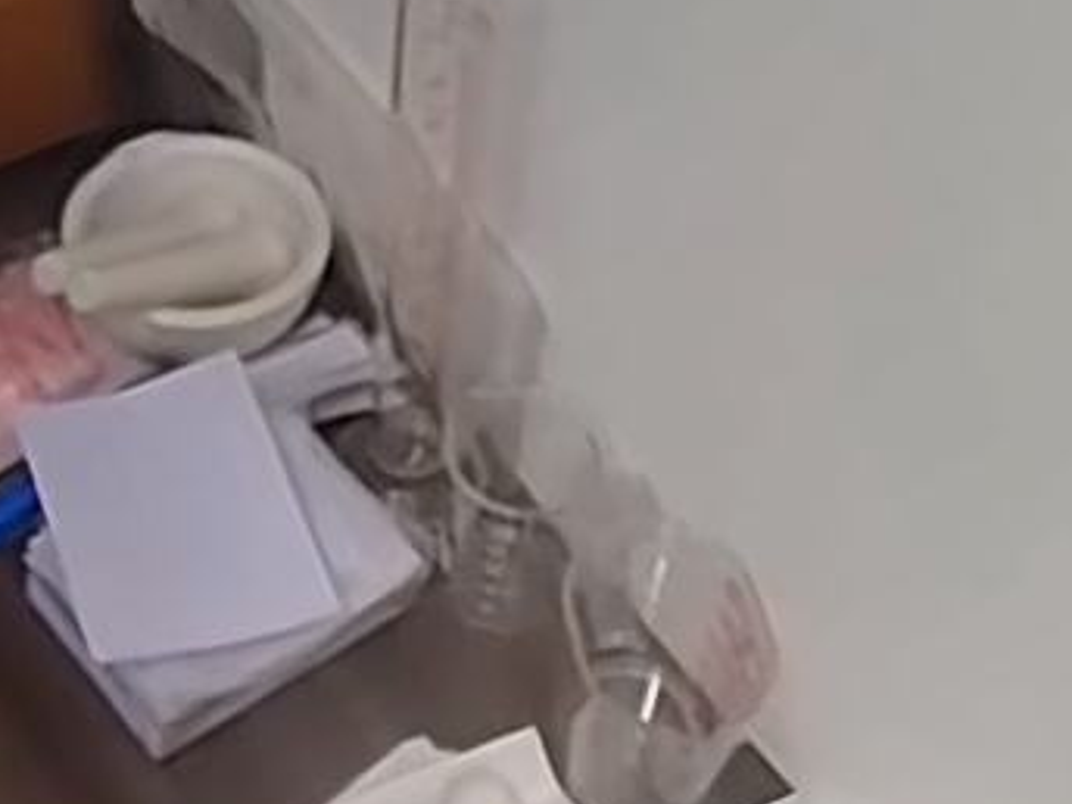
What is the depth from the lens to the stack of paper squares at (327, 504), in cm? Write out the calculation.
Edge pixels: (25, 577), (330, 380)
True size across the view ~ 12.7 cm
Size in the image = sqrt((330 - 25)**2 + (577 - 380)**2) = 363 px
Focal length ~ 2030 px
Distance from the camera = focal length * true size / size in the image = 2030 * 12.7 / 363 = 71.0 cm
